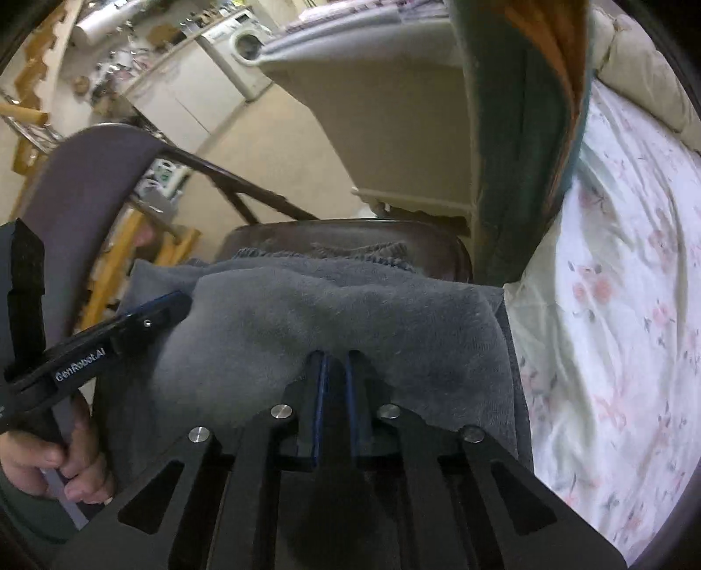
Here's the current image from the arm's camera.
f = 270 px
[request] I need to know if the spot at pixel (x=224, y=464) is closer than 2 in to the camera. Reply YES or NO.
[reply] NO
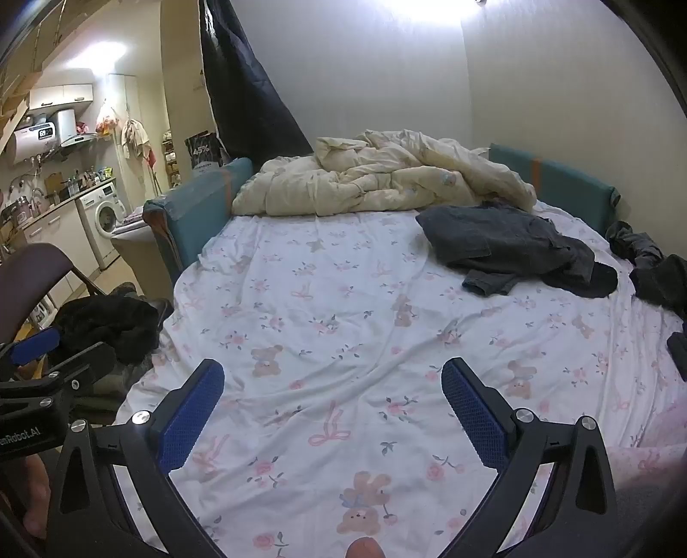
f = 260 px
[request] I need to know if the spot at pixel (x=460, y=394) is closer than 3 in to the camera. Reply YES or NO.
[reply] NO
